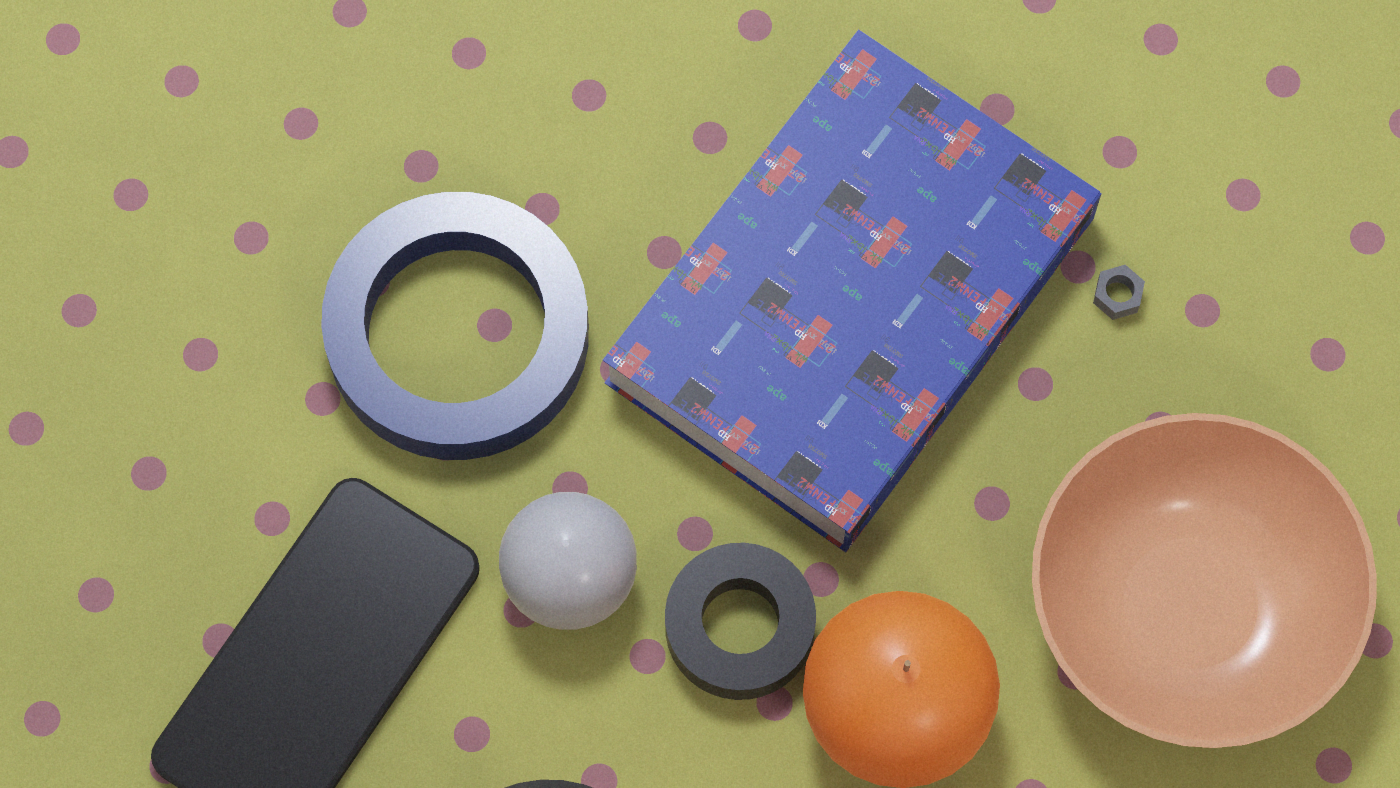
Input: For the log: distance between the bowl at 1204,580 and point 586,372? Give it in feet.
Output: 0.9
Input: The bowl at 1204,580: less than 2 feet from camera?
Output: No
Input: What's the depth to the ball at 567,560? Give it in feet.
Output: 4.8
